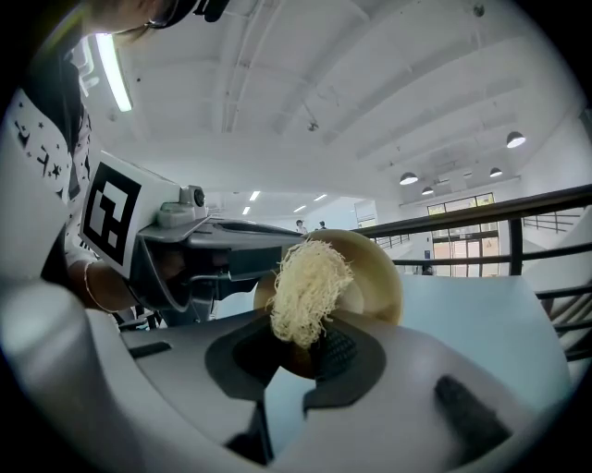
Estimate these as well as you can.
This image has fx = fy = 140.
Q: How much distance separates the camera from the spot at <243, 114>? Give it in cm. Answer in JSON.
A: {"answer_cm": 205.6}
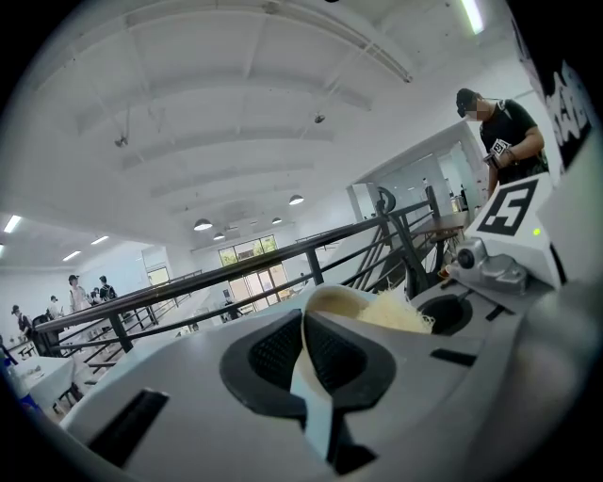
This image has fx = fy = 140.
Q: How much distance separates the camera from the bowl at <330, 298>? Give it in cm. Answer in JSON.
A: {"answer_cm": 14.2}
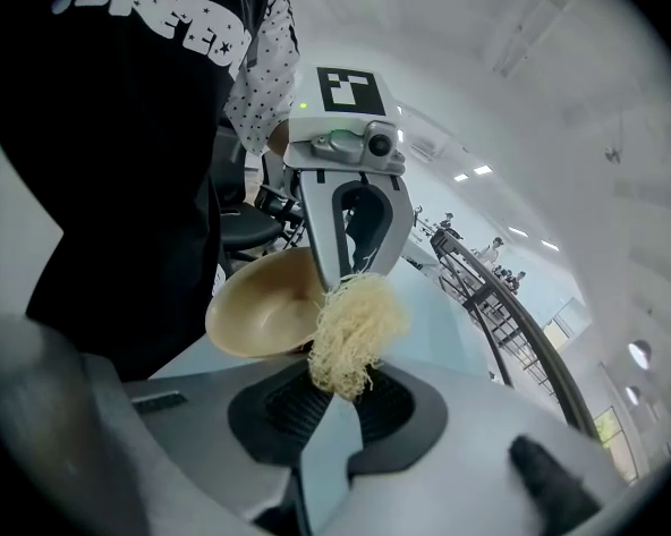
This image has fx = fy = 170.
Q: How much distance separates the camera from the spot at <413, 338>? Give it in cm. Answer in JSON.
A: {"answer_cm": 47.3}
